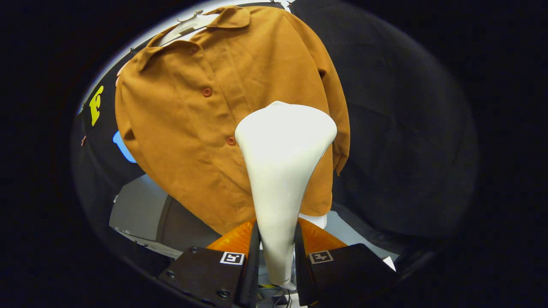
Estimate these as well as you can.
**If you stretched a string from the spot at (337, 84) straight to the spot at (254, 76), how long would it be (meters)?**
Somewhere around 0.148 m.

**If you measured straight from the spot at (190, 211) to the spot at (378, 206) with a ruler, what would you get (meters)?**
The distance is about 0.995 m.

**How far does the spot at (296, 100) lie from the point of view of this shot (meters)?**
0.202 m, roughly.

**Tell me the distance from the camera to the spot at (164, 178). Report lengths in meters.**
The spot at (164, 178) sits about 0.213 m away.

**Which of the spot at (378, 206) and the spot at (254, 76) is at the greater distance from the camera?**
The more distant is the spot at (378, 206).

**am i right that the spot at (190, 211) is further from camera than the spot at (337, 84)**
Yes.

**Could you estimate how far the spot at (281, 67) is from the camera (meters)?**
I'd say 0.167 m.

**Give me the direct distance from the spot at (164, 178) to the spot at (281, 67). Report lengths in meters.**
0.311 m

